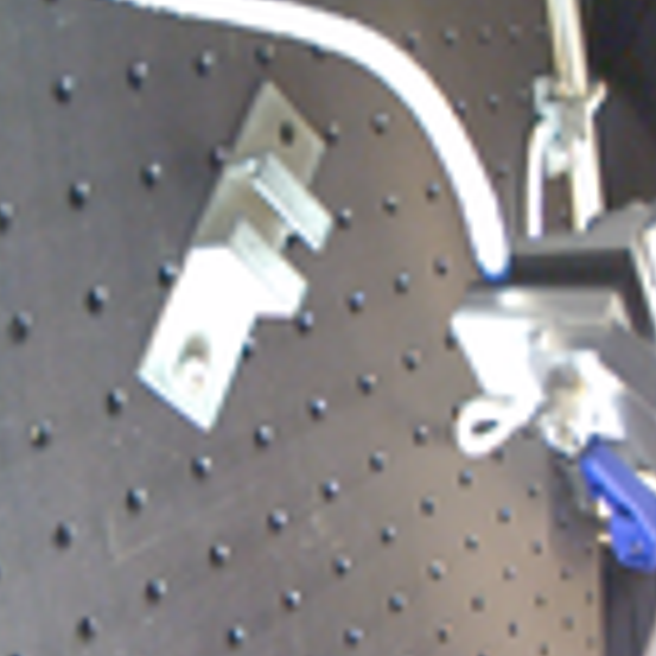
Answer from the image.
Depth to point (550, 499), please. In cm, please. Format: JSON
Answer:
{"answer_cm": 34.3}
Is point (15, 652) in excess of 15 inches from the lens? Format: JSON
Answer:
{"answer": false}
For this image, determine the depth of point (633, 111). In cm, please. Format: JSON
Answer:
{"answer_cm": 75.0}
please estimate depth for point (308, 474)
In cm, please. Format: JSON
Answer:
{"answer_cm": 24.6}
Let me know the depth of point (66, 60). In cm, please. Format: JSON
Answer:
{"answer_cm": 18.8}
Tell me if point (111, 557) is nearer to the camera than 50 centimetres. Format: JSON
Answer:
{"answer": true}
